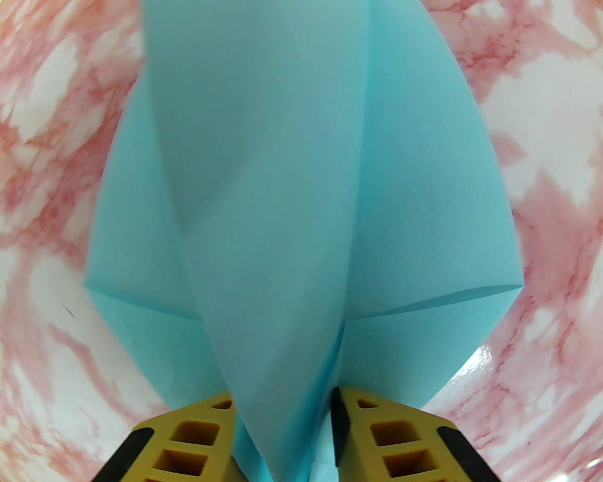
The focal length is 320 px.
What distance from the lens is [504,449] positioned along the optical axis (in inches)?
3.51

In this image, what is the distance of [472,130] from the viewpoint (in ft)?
0.250

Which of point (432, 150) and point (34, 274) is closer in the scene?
point (432, 150)

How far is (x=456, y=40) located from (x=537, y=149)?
4.4 centimetres

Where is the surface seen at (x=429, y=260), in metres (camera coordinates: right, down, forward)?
(0.037, 0.005, 0.081)

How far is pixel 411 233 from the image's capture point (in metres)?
0.081

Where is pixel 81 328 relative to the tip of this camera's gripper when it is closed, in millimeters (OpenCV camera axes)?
(-76, -13, 7)

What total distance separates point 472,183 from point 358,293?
4.5 centimetres

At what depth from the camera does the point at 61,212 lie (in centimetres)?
9.4

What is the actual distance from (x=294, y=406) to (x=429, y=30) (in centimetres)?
11.7

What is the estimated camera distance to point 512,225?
8.0cm

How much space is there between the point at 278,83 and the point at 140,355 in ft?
0.316

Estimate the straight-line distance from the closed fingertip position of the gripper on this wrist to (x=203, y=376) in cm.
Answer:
2.3

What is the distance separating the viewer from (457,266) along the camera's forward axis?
8.0 cm

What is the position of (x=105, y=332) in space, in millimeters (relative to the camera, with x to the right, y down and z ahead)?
(-68, 33, 98)

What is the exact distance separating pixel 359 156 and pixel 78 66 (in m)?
0.113

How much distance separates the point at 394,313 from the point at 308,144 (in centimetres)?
5.1

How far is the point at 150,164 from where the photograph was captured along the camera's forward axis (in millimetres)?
88

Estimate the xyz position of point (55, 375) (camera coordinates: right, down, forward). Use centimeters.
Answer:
(-11.1, 6.2, 10.5)

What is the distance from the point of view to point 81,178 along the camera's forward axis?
0.302 ft

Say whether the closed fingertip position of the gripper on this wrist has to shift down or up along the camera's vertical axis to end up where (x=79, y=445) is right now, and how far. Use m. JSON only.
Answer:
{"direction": "down", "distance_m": 0.064}

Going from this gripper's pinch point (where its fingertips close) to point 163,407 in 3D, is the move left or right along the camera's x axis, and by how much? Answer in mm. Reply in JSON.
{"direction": "left", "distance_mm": 43}

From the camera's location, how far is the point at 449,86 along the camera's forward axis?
0.075 metres
